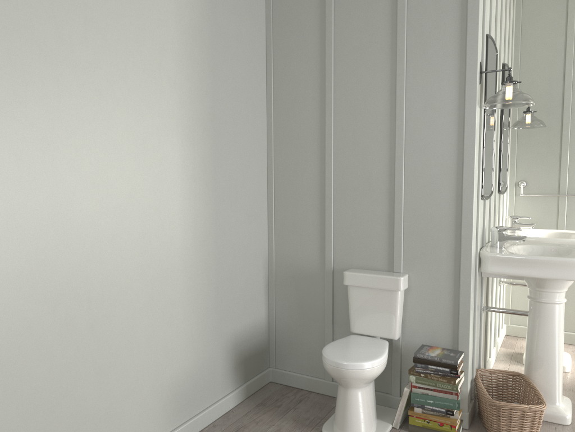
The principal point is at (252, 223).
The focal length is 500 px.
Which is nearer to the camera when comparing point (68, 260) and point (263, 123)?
point (68, 260)

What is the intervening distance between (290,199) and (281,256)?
0.36 metres

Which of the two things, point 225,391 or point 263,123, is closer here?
point 225,391

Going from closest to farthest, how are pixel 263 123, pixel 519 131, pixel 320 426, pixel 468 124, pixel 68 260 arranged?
pixel 68 260, pixel 468 124, pixel 320 426, pixel 263 123, pixel 519 131

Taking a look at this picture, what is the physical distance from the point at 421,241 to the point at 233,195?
1.03 metres

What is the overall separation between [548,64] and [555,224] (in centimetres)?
120

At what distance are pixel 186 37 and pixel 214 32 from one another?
0.24 meters

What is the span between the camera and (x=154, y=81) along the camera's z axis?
7.23 ft

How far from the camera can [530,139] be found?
3.82 m

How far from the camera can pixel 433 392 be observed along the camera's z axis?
2.46 meters

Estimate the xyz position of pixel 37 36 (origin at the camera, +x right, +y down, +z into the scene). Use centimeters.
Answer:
(-74, -65, 171)

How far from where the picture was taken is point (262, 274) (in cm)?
306

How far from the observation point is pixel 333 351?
2.47 metres

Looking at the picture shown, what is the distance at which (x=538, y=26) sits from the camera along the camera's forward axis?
3732 mm

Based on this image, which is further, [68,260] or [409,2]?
[409,2]

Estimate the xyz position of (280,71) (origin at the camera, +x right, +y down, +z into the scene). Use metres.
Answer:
(0.17, -0.90, 2.95)

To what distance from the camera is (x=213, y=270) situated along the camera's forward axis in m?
2.63

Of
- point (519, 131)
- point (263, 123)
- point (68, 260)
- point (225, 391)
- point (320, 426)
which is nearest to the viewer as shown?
point (68, 260)

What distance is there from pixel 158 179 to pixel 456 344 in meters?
1.72

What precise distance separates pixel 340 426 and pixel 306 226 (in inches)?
43.6

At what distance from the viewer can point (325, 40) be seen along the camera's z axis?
9.10 ft

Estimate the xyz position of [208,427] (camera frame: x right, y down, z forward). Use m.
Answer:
(-0.23, 1.07, 2.60)

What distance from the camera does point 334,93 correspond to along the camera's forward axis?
2785mm
